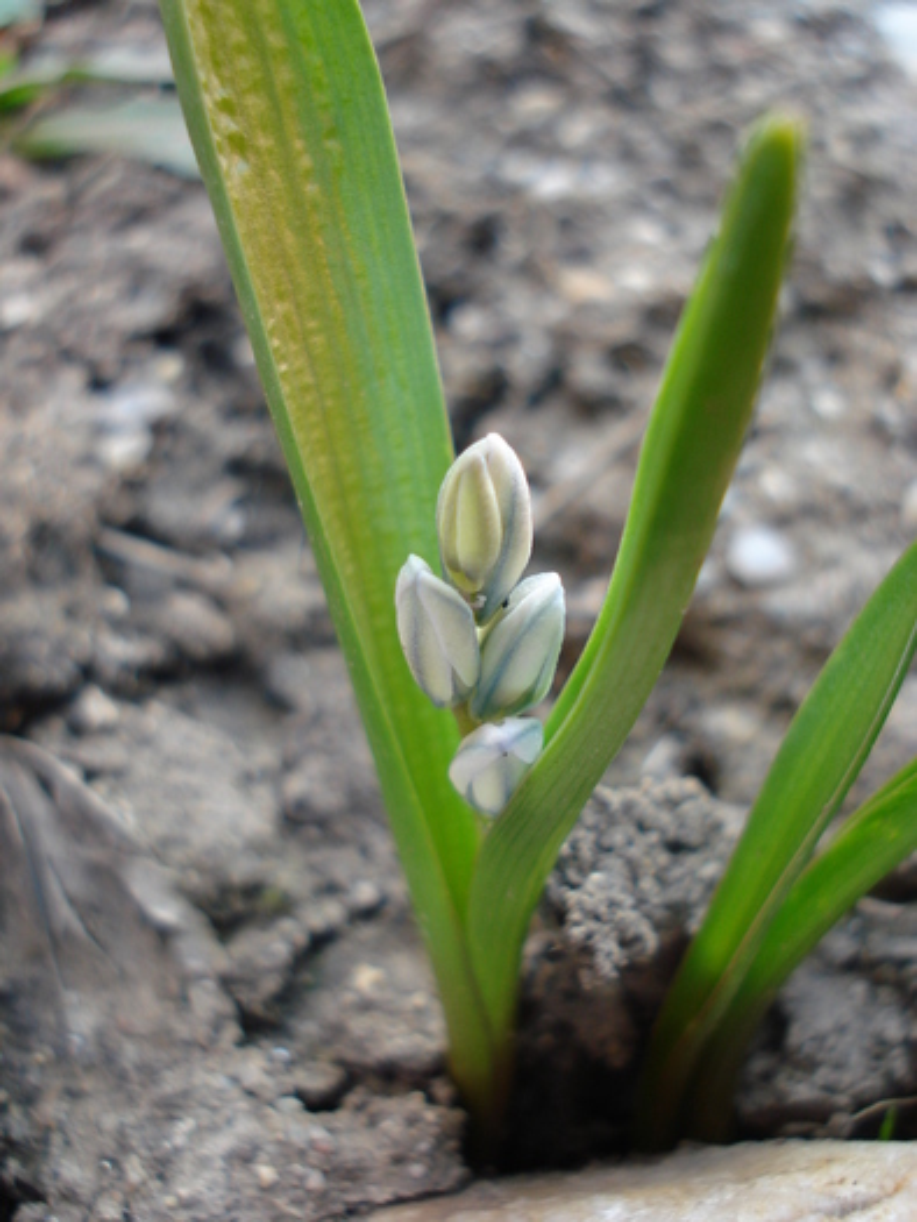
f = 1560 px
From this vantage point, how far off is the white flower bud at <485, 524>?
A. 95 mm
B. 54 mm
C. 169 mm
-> A.
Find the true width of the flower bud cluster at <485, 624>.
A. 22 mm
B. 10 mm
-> B.
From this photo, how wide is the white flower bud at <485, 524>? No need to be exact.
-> 6 mm
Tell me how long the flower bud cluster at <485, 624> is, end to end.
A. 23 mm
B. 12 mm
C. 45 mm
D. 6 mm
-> A.
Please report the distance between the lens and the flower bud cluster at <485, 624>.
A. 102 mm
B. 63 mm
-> A.
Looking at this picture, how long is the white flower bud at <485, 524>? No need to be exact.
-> 12 mm
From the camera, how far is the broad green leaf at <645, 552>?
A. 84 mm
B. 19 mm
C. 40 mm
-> A.
